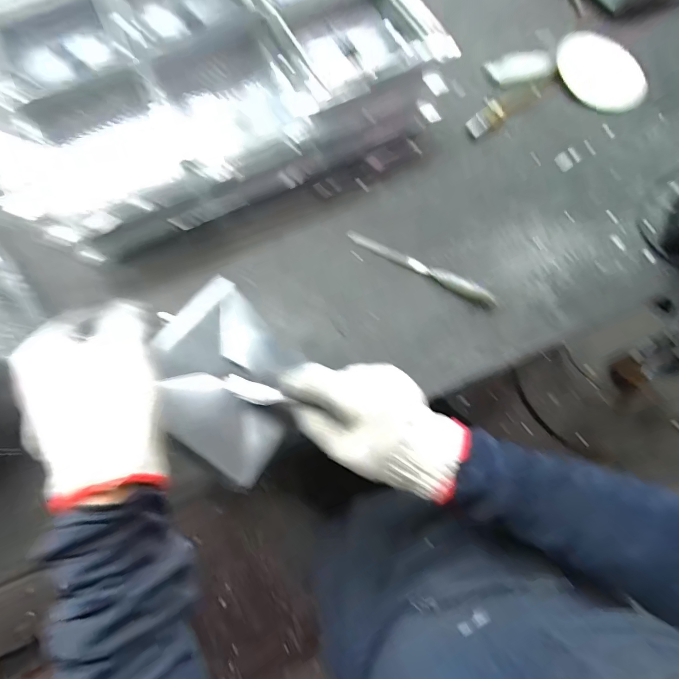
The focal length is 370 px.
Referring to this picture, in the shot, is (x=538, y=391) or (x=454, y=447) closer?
(x=454, y=447)

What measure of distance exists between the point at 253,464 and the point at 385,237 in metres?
0.291

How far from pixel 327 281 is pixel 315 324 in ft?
0.181

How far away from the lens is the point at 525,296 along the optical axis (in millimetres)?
416

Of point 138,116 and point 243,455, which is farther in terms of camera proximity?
point 138,116

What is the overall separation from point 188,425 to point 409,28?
47.8 centimetres

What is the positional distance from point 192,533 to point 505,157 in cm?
110.6

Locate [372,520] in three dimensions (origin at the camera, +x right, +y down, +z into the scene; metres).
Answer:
(0.037, 0.204, 0.418)

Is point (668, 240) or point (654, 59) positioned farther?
point (654, 59)

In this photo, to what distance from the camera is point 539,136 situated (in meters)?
0.468

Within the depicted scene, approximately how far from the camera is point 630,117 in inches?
19.59

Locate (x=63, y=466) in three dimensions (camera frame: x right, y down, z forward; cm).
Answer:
(-16.2, 7.5, 21.7)

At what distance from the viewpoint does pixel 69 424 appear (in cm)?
22.9

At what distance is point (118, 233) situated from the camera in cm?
41.3

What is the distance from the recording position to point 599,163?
461 mm

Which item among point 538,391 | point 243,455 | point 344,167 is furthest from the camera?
point 538,391

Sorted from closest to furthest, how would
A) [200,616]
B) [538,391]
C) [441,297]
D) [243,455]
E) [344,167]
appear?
[243,455], [441,297], [344,167], [200,616], [538,391]

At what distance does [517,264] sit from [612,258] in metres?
0.104

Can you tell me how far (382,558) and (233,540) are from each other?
2.475 ft

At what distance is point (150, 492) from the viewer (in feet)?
0.768

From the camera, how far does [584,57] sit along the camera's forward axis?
1.810ft

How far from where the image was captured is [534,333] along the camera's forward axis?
0.398m

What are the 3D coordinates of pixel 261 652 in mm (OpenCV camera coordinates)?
(-195, 785, 929)
